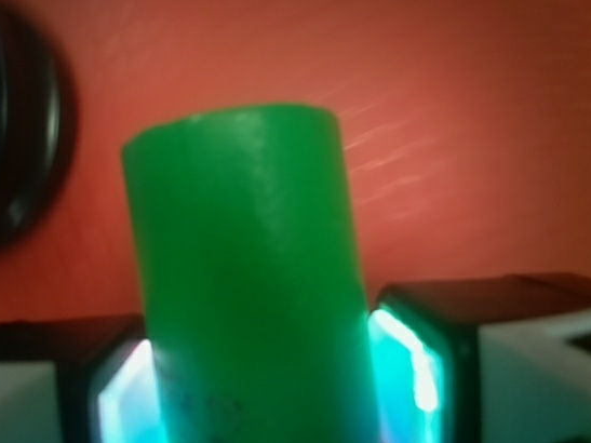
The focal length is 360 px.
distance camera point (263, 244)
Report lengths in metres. 0.061 metres
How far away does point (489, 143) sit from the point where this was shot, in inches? 4.5 inches
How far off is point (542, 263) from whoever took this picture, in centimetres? 11.7 centimetres
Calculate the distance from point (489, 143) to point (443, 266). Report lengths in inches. 1.7 inches
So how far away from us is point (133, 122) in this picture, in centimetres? 10.5 centimetres
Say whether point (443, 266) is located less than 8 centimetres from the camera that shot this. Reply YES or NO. NO
